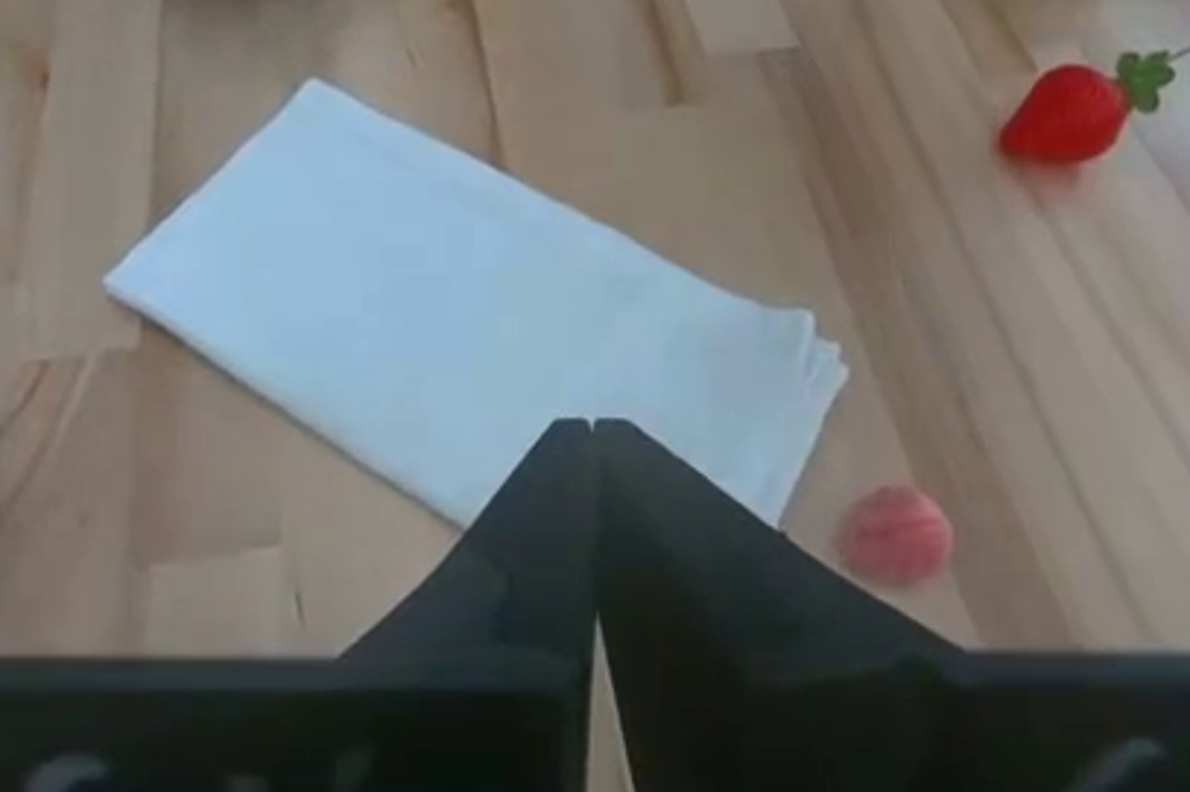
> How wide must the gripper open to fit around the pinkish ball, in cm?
3.3
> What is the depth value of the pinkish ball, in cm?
27.5
